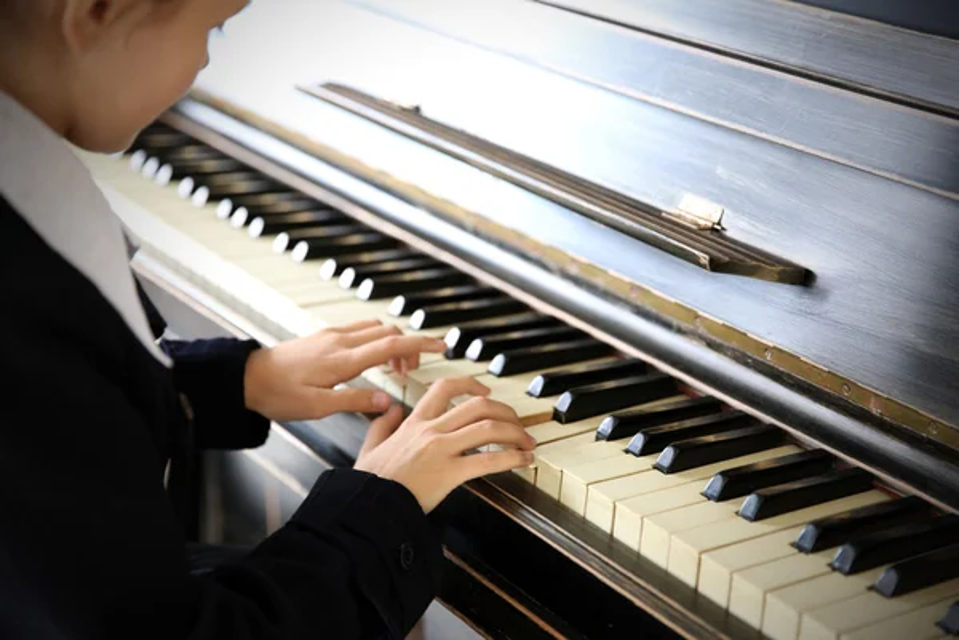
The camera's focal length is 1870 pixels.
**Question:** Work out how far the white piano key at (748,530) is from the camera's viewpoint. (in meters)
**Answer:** ~1.074 m

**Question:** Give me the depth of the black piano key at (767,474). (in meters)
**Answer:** ~1.124 m

